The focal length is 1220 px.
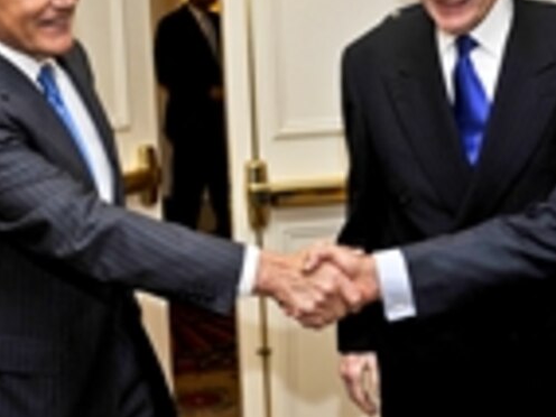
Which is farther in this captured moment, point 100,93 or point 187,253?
point 100,93

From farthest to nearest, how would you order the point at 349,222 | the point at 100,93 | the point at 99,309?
the point at 100,93 → the point at 349,222 → the point at 99,309

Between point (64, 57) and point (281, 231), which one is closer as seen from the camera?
point (64, 57)

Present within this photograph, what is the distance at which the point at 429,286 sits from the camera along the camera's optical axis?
2.21 metres

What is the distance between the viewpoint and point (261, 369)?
3.83 metres

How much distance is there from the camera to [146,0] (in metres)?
3.84

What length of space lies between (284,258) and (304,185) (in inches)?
57.0

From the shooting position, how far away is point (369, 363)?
2.42 metres

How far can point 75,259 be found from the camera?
78.8 inches

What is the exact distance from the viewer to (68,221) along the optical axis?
1985 millimetres

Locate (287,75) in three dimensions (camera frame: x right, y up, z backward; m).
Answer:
(0.03, 0.41, -3.74)

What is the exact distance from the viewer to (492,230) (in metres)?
2.20

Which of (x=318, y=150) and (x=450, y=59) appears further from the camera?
(x=318, y=150)

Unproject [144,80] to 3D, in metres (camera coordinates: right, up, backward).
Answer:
(-0.42, 0.41, -3.89)

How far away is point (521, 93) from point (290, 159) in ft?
5.21

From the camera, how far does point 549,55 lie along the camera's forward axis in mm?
2266

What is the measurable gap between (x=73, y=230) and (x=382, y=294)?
60cm

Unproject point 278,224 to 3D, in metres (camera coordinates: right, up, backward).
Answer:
(0.00, -0.05, -3.79)

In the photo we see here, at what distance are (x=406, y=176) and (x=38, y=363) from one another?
77 cm

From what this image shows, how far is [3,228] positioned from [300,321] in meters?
0.62

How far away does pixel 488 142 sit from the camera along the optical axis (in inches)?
88.2

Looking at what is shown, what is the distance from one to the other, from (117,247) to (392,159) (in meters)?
0.58

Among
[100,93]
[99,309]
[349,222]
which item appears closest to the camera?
[99,309]
